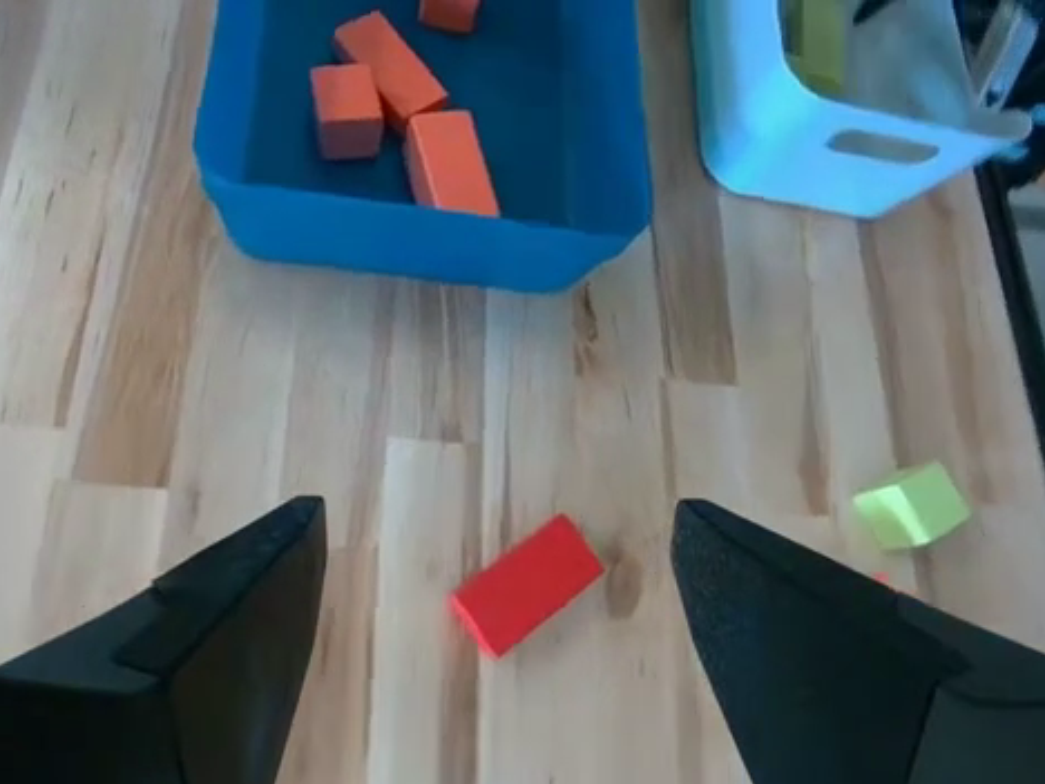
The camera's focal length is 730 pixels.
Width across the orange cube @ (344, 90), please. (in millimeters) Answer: 30 mm.
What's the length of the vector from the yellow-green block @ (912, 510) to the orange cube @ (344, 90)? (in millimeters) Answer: 327 mm.
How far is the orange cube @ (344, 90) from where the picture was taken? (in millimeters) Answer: 334 mm.
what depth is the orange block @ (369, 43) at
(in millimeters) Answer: 361 mm.
